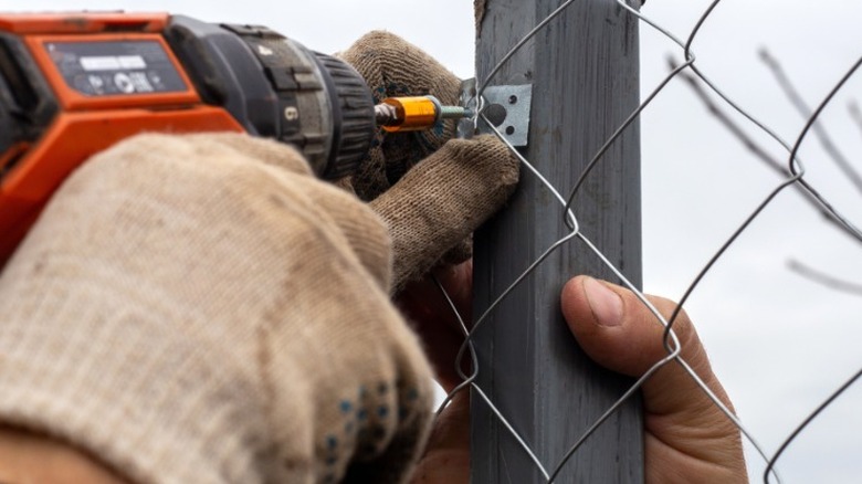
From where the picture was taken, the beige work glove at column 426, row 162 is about thirty-one inches away.
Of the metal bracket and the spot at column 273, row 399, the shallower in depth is the spot at column 273, row 399.
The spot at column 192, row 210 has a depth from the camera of twenty-one inches.
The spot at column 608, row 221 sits thirty inches from the camera.
